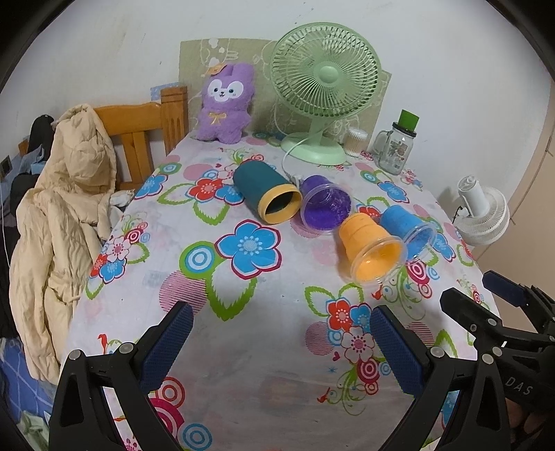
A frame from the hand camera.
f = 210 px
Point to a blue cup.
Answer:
(409, 226)
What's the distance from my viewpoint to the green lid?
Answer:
approximately 41.4 centimetres
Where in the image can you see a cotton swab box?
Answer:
I don't see any cotton swab box in this image.
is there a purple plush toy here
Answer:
yes
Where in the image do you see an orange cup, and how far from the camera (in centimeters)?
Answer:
(369, 248), 21.7 centimetres
